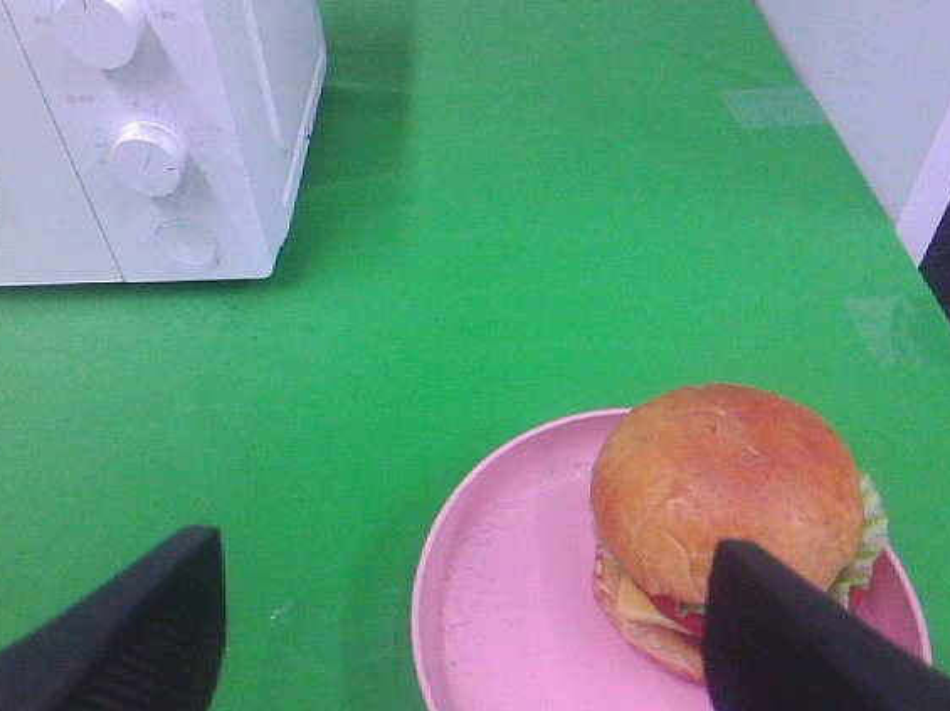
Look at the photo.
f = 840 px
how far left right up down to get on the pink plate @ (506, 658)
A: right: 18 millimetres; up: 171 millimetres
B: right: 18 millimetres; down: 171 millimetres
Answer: B: right: 18 millimetres; down: 171 millimetres
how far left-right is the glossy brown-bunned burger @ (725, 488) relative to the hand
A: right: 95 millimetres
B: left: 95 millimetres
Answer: A: right: 95 millimetres
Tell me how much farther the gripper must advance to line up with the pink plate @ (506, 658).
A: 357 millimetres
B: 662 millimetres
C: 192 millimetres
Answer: C: 192 millimetres
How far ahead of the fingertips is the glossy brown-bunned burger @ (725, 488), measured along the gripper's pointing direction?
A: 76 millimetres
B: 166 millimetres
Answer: B: 166 millimetres
